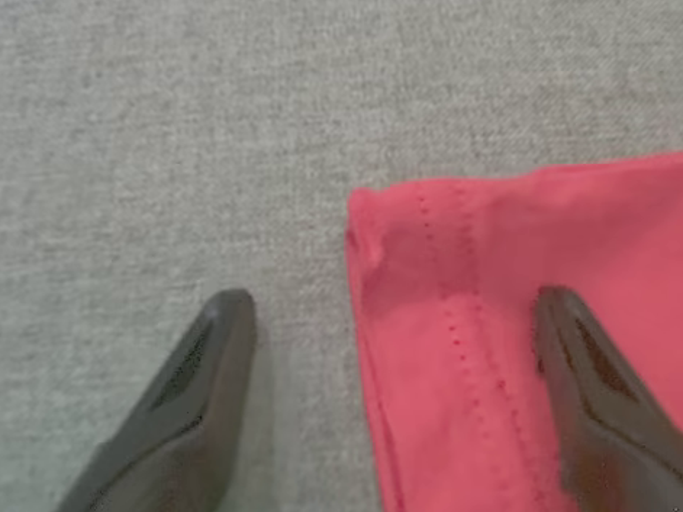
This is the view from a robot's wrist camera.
What is the distance between the camera and the spot at pixel (418, 23)?
A) 7.2 centimetres
B) 13.7 centimetres
C) 3.8 centimetres
Answer: B)
From this vantage point, how far off is the spot at pixel (142, 432)?
A) 11.6 centimetres
B) 7.9 centimetres
C) 5.4 centimetres
D) 3.6 centimetres
Answer: B)
How far does the camera sit from the spot at pixel (108, 92)?
A) 8.4 centimetres
B) 5.4 centimetres
C) 13.3 centimetres
Answer: C)
Work out how far the spot at pixel (550, 242) is from the spot at pixel (676, 235).
Answer: 2.0 centimetres
I need the actual distance from the spot at pixel (108, 92) to the spot at pixel (142, 432), not the on-screen one.
A) 4.0 centimetres
B) 27.6 centimetres
C) 14.5 centimetres
D) 7.6 centimetres
Answer: D)
Looking at this photo, what's the depth of the spot at pixel (550, 242)?
A) 6.2 centimetres
B) 19.0 centimetres
C) 10.8 centimetres
D) 33.3 centimetres
Answer: C)
Quick one: depth of the spot at pixel (225, 443)?
A) 4.6 centimetres
B) 8.5 centimetres
Answer: B)
